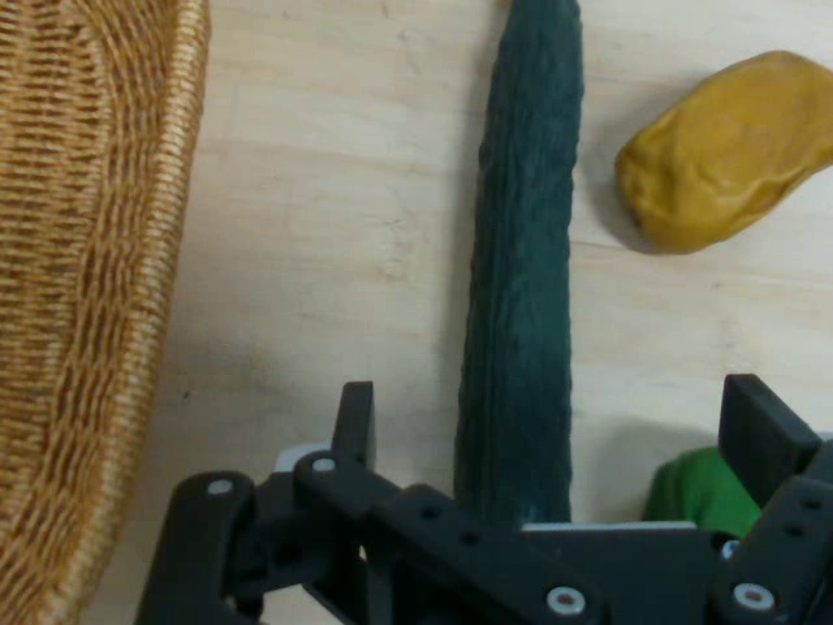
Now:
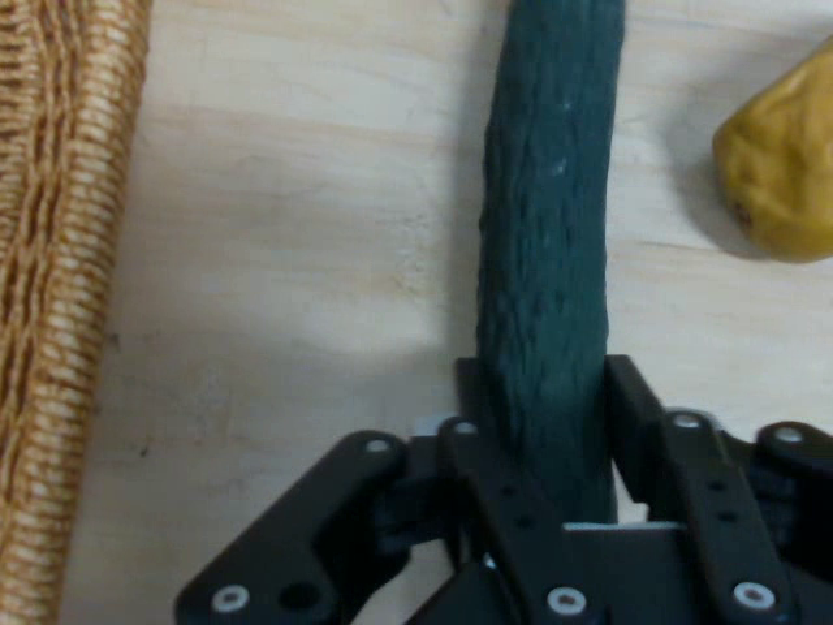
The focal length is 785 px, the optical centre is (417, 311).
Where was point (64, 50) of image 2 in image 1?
[131, 97]
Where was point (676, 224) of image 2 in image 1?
[591, 228]
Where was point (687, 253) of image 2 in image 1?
[600, 249]
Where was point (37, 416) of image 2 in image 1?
[139, 331]
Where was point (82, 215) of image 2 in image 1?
[168, 201]
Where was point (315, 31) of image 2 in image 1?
[317, 84]
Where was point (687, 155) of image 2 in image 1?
[599, 177]
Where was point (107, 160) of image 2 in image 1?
[183, 167]
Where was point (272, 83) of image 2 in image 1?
[285, 123]
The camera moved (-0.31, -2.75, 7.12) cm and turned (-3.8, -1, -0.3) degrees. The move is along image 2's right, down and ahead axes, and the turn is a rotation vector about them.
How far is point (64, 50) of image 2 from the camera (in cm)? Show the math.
Same point in image 1: (131, 97)
Lens distortion: small
Corrected for the turn = (131, 97) rotated by (3.8, 1, 0.3) degrees = (142, 40)
Parallax in x = 142 - 64 = 78 px
Pixels from centre = 142 - 417 = -275 px
Depth = (focal length * move right - pixels from centre * move ahead) / parallax = (785 * (-0.31) - (-275) * 7.12) / 78 = (-243.35 - (-1958)) / 78 = 1714.65 / 78 = 22.0 cm
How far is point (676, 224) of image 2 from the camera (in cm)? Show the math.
Same point in image 1: (591, 228)
Lens distortion: small
Corrected for the turn = (591, 228) rotated by (3.8, 1, 0.3) degrees = (608, 175)
Parallax in x = 608 - 676 = -68 px
Pixels from centre = 608 - 417 = 191 px
Depth = (focal length * move right - pixels from centre * move ahead) / parallax = (785 * (-0.31) - 191 * 7.12) / (-68) = (-243.35 - 1359.92) / (-68) = -1603.27 / (-68) = 23.6 cm
